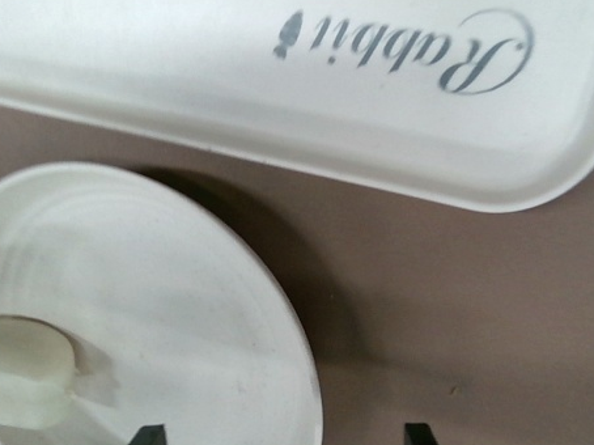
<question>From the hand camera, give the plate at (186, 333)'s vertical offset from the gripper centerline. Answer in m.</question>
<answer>Up 0.015 m</answer>
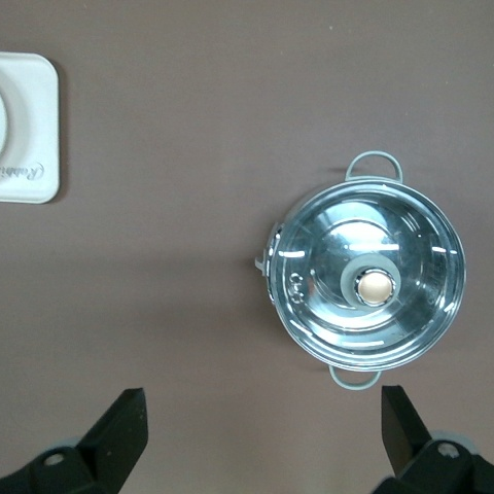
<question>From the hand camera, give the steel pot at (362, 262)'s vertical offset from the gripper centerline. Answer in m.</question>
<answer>Up 0.010 m</answer>
